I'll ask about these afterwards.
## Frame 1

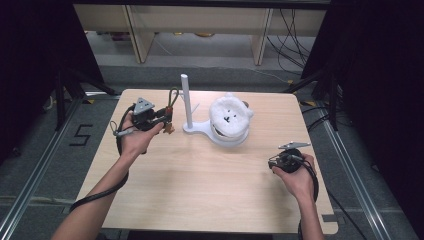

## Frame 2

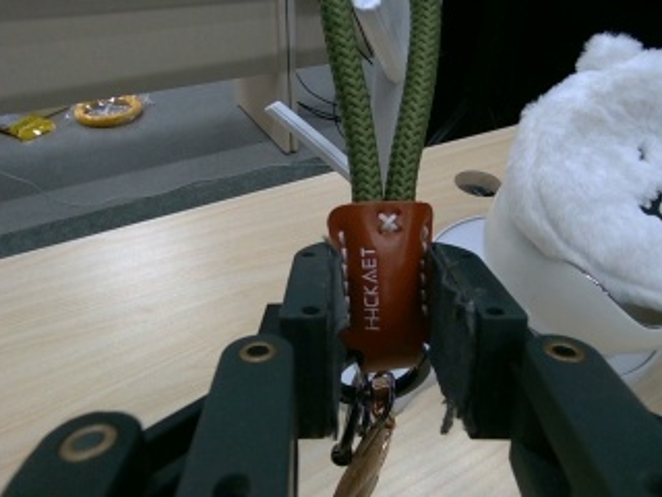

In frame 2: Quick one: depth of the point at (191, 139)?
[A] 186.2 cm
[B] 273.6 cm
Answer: [A]
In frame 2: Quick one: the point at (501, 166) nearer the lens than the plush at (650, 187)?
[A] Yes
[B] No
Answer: [B]
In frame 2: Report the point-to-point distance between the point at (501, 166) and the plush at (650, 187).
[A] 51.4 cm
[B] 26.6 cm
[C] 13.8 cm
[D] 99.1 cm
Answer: [B]
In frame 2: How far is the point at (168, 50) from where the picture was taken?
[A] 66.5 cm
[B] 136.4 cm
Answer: [B]
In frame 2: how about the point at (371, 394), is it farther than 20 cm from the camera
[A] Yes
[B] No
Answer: [B]
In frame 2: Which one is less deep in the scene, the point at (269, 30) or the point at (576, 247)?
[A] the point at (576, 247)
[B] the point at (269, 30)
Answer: [A]
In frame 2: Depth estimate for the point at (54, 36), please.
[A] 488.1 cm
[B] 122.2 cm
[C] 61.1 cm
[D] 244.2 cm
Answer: [B]
